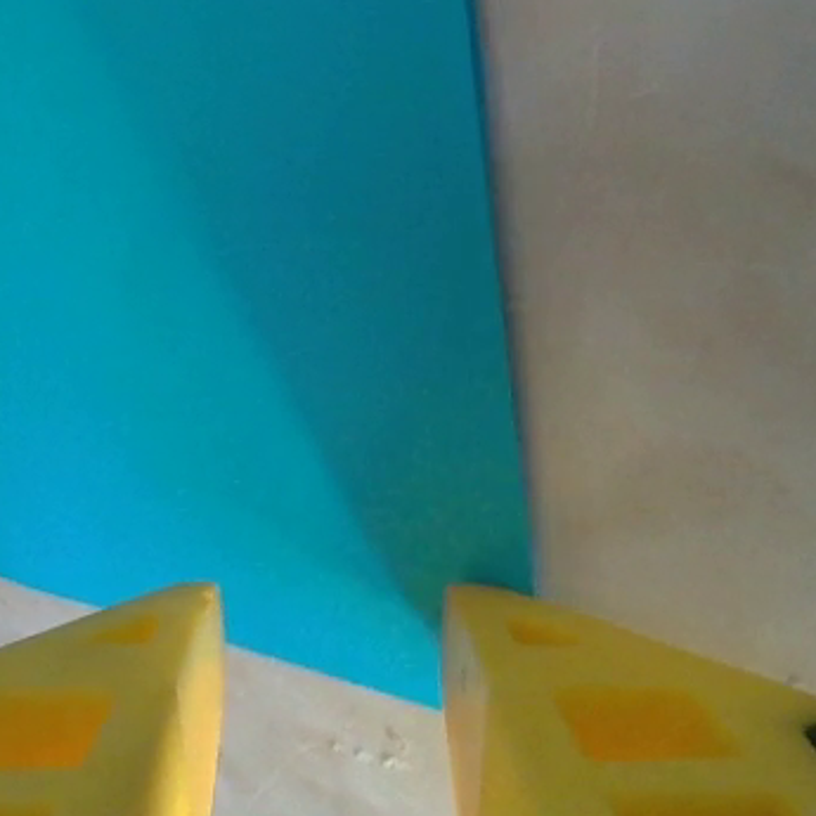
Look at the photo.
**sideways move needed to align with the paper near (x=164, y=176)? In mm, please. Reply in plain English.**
Laterally, the paper lies away from the gripper tips by 19 mm left.

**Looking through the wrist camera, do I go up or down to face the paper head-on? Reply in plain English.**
Per the wrist feed, pointing the jaws at the paper needs a move up.

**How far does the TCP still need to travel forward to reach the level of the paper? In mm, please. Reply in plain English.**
The fingertips would come level with the paper after a forward move of 28 mm.

